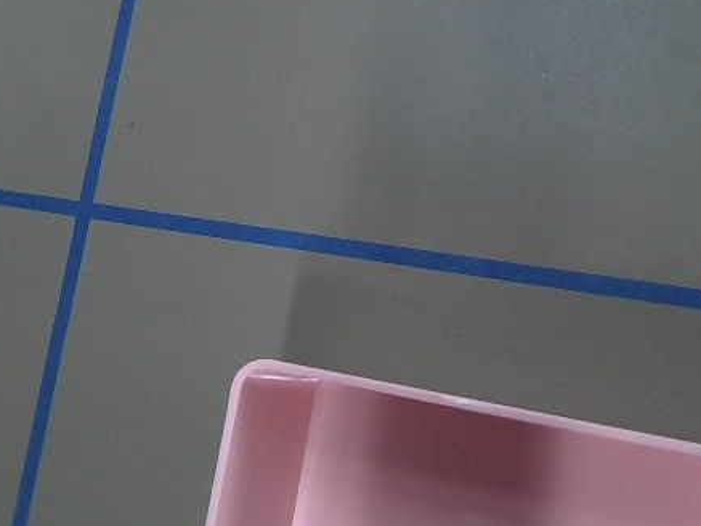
- Roughly how far is the spot at pixel 122,510 from the spot at pixel 382,356 in the actual scene? In millimetres, please. Roughly is fine. Say it as you would aloud.
- One hundred eighty-two millimetres
- how far is it the spot at pixel 24,129 to the spot at pixel 493,395
In millimetres, please. Roughly is fine. Say it as you would aloud.
- Three hundred forty-one millimetres
- What is the depth value of the spot at pixel 435,485? In millimetres, please. Roughly is fine. Say it as you would aloud.
- Three hundred ninety-six millimetres
- The spot at pixel 122,510 is how far from the camera? In millimetres, please. Roughly is fine. Say it as you would aloud.
- Four hundred thirty-nine millimetres
- How far away from the viewer does the spot at pixel 24,129 sit? In millimetres, please. Roughly is fine. Say it as you would aloud.
- Four hundred eighty-two millimetres
- Give me the range from the camera to the spot at pixel 493,395. In millimetres, please. Roughly is fine. Say it as you would aloud.
- Three hundred ninety-seven millimetres
- Tell me if the spot at pixel 611,77 is nearer to the camera than 320 millimetres.
- No
